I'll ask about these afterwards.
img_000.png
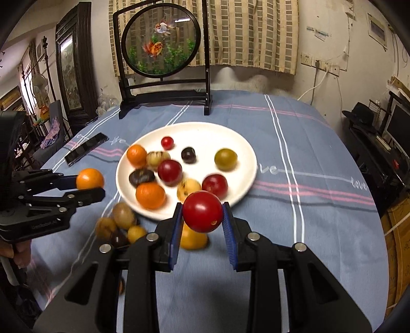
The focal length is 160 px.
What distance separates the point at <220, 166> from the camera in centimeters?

27.4 centimetres

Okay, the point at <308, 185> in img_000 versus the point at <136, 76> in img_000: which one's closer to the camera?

the point at <308, 185> in img_000

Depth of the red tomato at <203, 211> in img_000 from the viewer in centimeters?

10.4 centimetres

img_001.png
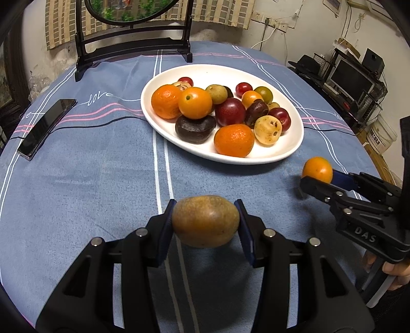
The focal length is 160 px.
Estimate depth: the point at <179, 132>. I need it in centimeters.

17.6 centimetres

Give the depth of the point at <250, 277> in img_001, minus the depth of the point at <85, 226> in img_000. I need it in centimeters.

-9.2 centimetres

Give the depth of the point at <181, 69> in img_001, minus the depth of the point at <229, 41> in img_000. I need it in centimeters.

-50.8 centimetres

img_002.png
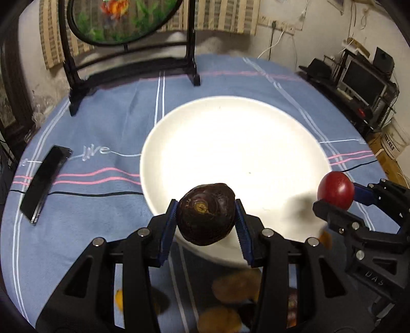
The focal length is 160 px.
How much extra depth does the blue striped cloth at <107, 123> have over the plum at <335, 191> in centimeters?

15.3 centimetres

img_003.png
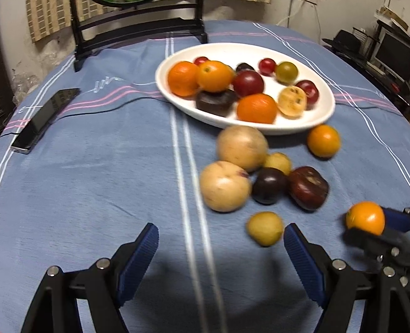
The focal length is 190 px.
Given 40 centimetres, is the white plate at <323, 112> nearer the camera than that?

yes

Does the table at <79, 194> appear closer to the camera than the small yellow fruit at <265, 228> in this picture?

no

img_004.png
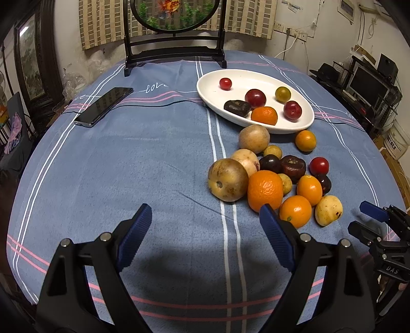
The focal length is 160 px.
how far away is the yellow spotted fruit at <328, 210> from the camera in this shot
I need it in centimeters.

13.6 centimetres

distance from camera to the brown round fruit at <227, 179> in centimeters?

15.2 centimetres

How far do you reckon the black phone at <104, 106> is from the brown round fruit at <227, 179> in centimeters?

31.4 centimetres

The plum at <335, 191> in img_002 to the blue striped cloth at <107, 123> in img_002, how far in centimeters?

34.9 centimetres

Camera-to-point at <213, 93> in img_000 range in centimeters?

64.0 centimetres

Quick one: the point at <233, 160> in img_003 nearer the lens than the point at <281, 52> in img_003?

yes

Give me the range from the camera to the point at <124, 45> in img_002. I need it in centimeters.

27.6 centimetres

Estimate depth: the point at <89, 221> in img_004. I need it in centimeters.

14.1 centimetres

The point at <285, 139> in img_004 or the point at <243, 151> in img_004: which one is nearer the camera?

the point at <243, 151> in img_004

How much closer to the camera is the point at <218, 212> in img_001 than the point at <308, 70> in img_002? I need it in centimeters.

77.3 centimetres

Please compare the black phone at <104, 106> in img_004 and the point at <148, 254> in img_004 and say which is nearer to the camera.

the point at <148, 254> in img_004

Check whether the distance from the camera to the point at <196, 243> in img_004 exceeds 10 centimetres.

yes

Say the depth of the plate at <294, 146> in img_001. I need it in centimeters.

17.7 centimetres

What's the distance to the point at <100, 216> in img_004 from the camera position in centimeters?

14.7 centimetres

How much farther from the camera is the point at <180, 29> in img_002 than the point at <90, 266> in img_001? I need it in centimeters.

63.9 centimetres

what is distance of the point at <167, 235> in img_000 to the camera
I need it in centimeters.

7.9 centimetres

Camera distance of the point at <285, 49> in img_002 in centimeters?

87.1 centimetres

